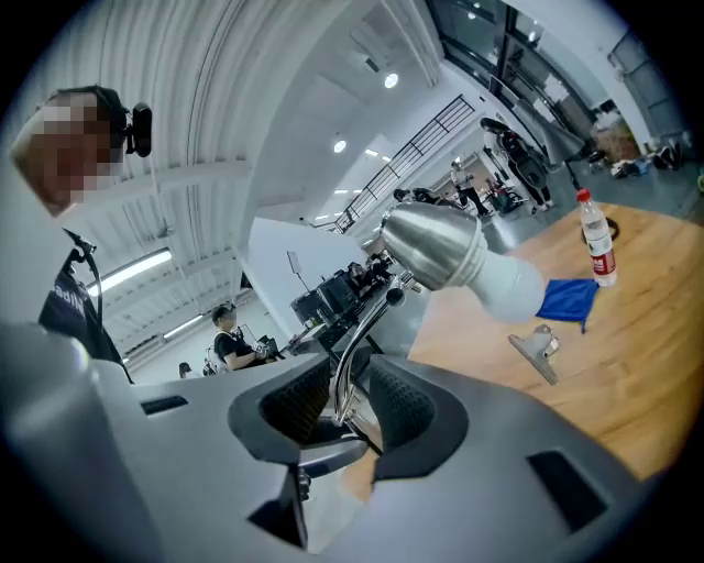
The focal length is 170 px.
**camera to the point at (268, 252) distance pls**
about 311.9 cm

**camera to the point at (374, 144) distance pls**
about 465.3 cm

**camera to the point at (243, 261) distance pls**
about 267.9 cm

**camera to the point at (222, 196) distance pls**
about 171.3 cm

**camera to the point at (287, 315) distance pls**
about 276.0 cm

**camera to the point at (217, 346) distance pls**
about 122.6 cm

